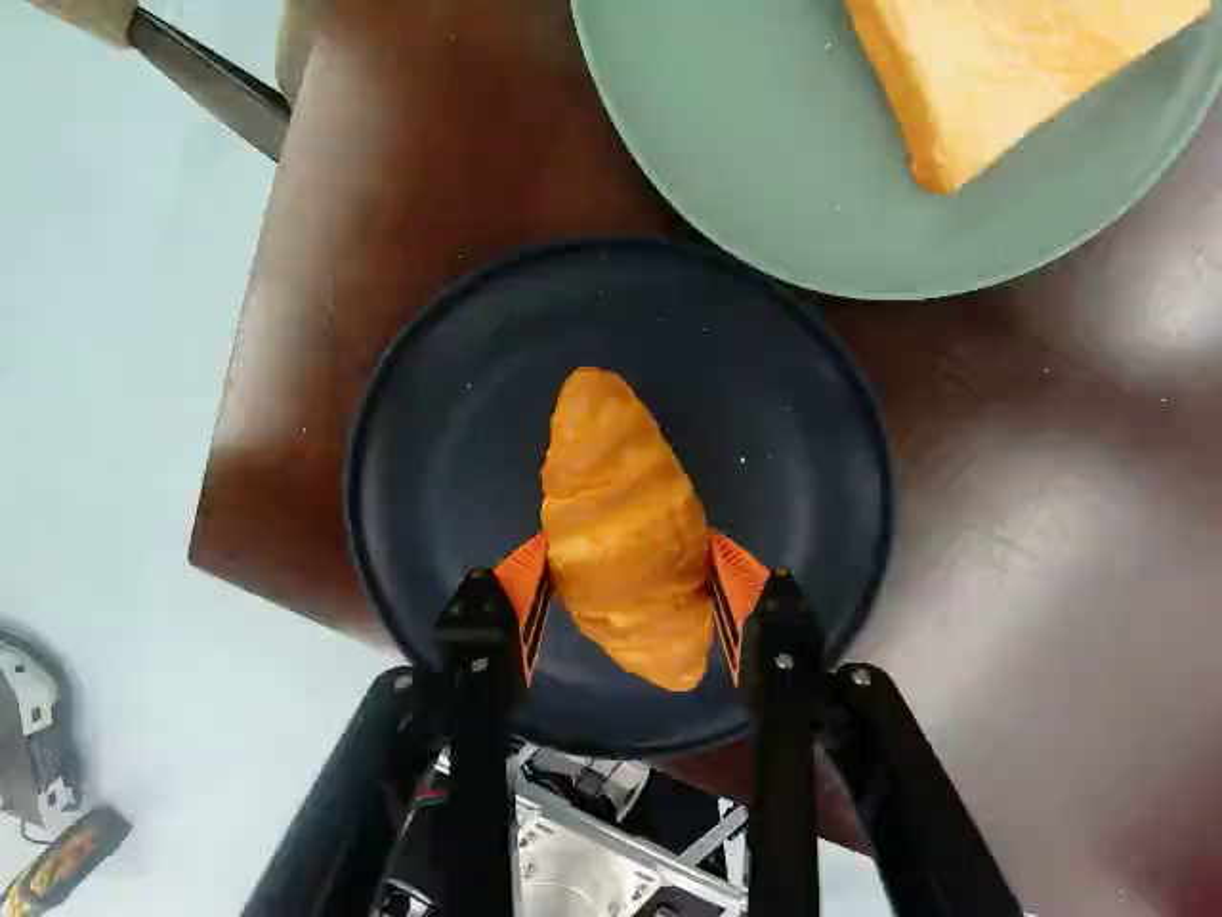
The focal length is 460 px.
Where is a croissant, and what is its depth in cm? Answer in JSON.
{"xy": [621, 537], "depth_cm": 16.2}
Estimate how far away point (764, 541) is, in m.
0.219
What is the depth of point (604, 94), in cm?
16.4
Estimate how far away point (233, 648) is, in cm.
110.4
